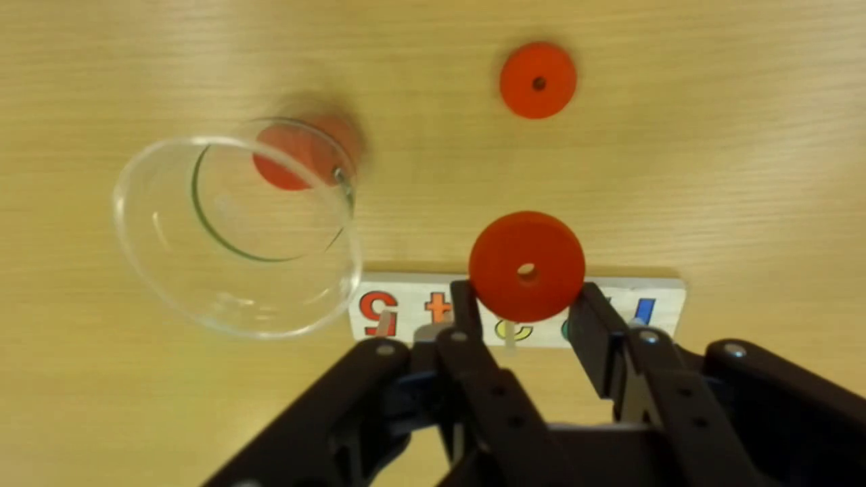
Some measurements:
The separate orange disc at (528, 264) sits 159 millimeters from the camera.
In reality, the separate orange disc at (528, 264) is 35 millimeters wide.
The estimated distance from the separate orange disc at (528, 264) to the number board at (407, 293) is 178 millimeters.
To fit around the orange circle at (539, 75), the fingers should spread 37 millimeters.
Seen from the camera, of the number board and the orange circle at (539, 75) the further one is the number board.
